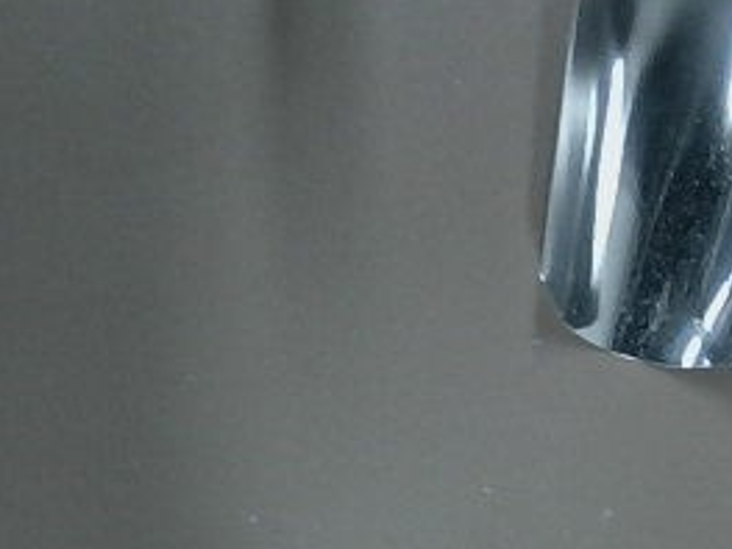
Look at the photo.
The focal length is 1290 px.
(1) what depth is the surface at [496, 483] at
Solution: About 14.5 inches
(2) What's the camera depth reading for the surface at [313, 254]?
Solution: About 14.6 inches
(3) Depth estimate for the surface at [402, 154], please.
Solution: About 14.6 inches
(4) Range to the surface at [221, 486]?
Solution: About 14.5 inches
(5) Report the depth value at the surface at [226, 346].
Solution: About 14.6 inches
